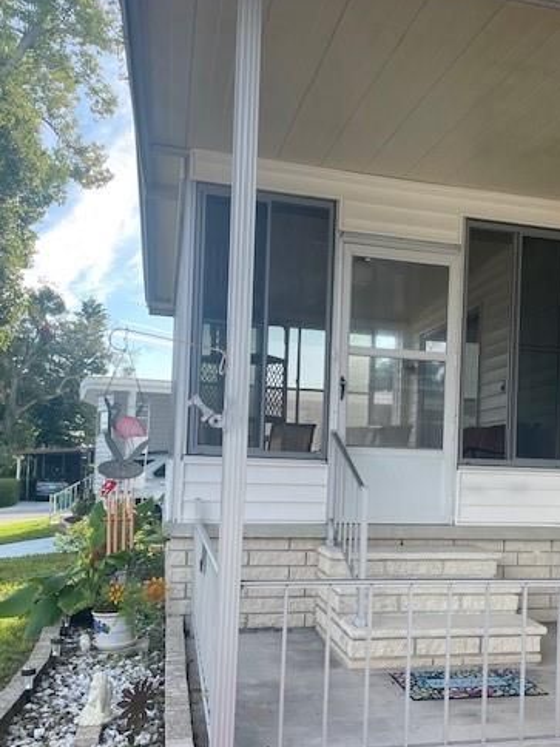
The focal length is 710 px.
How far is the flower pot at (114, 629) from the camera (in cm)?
424.6
